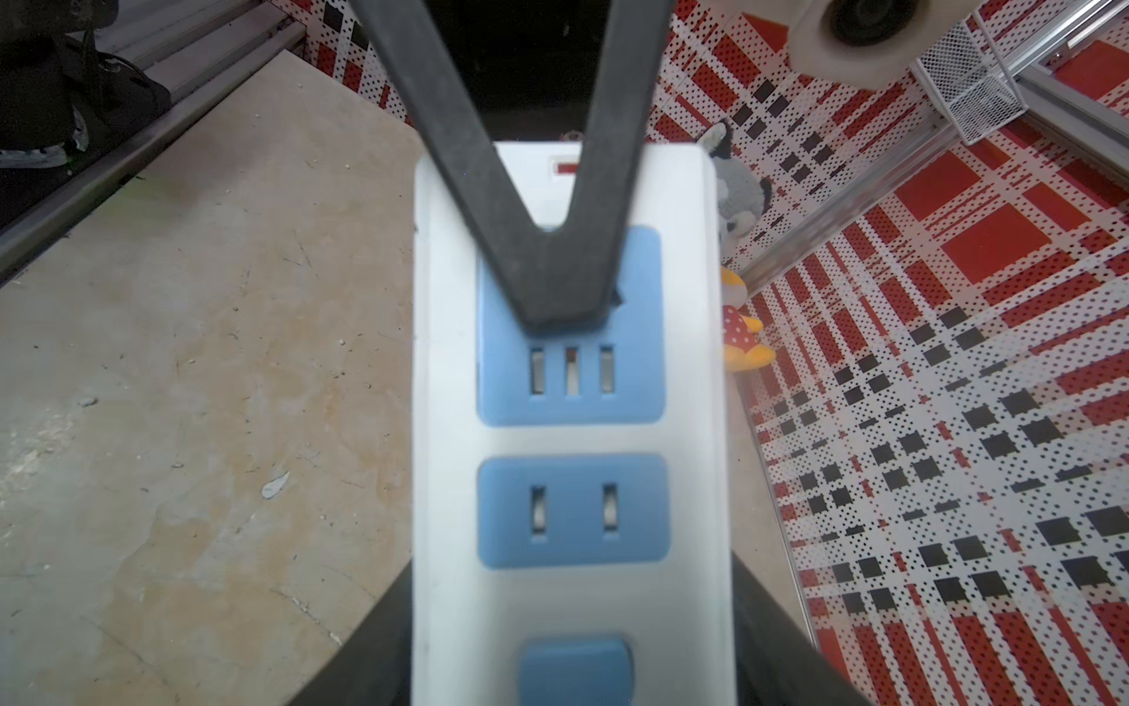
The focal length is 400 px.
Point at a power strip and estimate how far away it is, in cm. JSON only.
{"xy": [574, 604], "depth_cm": 6.5}
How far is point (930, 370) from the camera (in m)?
0.486
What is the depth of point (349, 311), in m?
0.325
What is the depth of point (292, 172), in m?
0.360
